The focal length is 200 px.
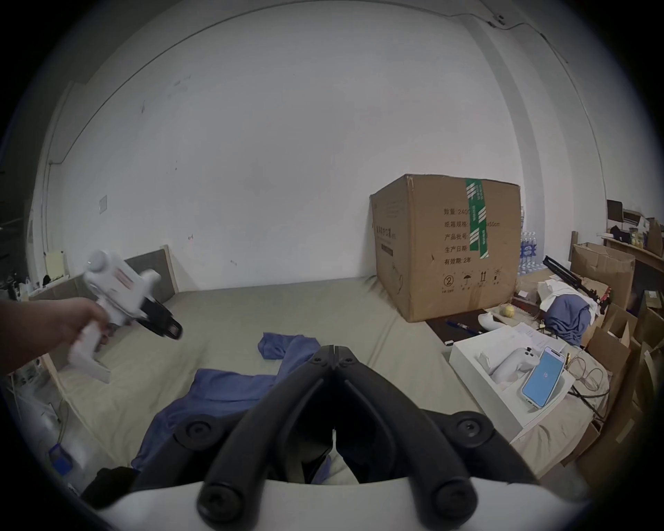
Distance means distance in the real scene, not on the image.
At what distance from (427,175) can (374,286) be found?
2.091ft

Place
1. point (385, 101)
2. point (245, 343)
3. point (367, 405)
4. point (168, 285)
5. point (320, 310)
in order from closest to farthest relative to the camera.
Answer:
point (367, 405)
point (245, 343)
point (320, 310)
point (385, 101)
point (168, 285)

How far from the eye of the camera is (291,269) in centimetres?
122.3

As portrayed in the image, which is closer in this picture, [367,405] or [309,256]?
[367,405]

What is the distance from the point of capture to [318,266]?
122.0 cm

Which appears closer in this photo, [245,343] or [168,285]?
[245,343]

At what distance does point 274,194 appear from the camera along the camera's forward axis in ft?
3.666

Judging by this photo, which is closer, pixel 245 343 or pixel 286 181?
pixel 245 343

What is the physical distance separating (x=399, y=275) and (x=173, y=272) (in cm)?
157.2

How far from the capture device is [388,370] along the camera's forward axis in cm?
42.5

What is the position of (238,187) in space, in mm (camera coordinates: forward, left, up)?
(1099, 596, 501)

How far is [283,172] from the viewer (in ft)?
3.564

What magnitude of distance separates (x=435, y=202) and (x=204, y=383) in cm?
84.0

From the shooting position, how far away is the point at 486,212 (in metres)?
0.535

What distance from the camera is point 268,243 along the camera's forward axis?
118.5cm

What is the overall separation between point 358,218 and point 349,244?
169 mm

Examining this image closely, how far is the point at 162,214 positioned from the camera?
1.113 meters

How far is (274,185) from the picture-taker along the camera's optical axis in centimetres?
110.4

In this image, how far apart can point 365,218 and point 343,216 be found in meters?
0.135

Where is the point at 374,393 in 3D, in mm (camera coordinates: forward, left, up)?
(64, -16, -49)

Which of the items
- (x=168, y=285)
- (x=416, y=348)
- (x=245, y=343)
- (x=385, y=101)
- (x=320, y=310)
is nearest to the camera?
(x=416, y=348)

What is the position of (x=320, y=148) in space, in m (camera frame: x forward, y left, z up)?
(1.054, 0.066, 0.708)

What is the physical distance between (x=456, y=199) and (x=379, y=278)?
670 millimetres
